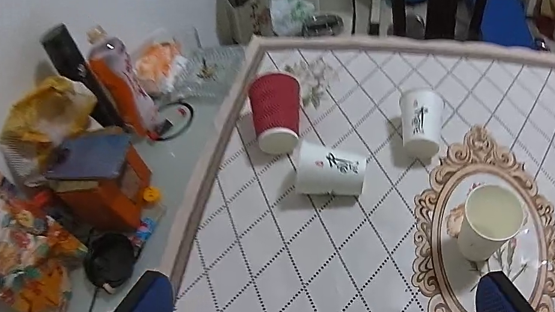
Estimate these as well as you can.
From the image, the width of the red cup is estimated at 6.8 cm.
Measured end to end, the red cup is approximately 12.5 cm.
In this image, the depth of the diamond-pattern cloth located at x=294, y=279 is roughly 43.7 cm.
